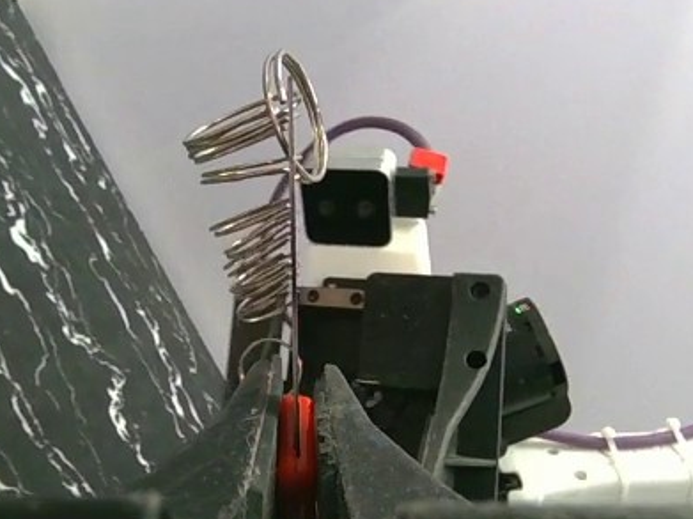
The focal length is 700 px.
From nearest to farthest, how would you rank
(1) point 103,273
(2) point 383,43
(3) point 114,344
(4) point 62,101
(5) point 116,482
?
(5) point 116,482 → (3) point 114,344 → (1) point 103,273 → (4) point 62,101 → (2) point 383,43

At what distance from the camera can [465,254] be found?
0.76 m

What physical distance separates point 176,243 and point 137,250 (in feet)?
0.27

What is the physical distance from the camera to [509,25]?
2.450 ft

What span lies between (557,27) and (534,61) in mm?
39

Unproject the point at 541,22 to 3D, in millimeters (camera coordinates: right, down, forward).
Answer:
(197, -241, 729)

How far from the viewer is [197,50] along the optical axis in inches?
30.66

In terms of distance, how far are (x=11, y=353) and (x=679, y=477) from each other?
1.320 feet

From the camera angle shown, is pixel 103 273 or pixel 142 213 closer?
pixel 103 273

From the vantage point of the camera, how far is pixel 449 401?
0.25m

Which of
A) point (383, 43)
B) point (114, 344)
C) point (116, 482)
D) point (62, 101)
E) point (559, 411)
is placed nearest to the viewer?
point (559, 411)

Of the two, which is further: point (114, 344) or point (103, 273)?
point (103, 273)

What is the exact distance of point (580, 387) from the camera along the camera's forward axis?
742 millimetres

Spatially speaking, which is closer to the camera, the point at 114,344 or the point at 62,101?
the point at 114,344

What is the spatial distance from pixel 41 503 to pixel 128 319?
59.5cm

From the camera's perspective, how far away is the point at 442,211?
0.76 metres

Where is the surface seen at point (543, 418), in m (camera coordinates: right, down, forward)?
(0.106, 0.086, 0.377)

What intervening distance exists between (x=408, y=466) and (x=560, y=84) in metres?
0.71

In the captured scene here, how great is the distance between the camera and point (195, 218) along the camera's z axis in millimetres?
782

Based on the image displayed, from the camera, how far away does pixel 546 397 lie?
0.37m

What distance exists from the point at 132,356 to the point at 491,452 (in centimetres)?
38.0

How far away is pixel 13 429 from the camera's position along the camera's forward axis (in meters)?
0.38

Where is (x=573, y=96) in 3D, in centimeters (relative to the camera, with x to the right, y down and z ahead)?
(23.0, -16.5, 73.0)
